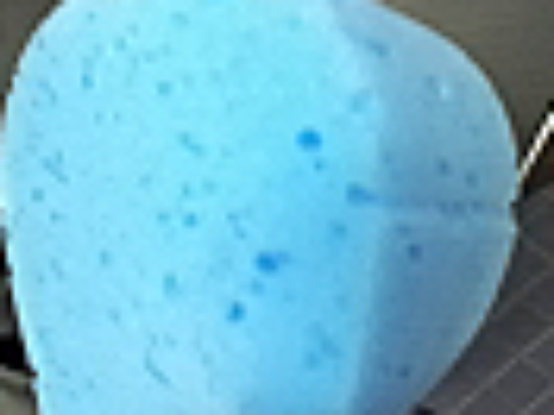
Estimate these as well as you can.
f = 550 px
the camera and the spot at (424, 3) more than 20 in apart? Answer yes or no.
No.
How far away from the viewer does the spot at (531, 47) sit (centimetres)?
It's roughly 32.5 cm from the lens.
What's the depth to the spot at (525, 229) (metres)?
0.653 m, roughly.
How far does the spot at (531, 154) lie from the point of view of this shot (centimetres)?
Roughly 33.2 cm.
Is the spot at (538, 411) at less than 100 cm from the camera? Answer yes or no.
Yes.
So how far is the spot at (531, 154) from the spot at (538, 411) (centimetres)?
They're about 49.6 cm apart.
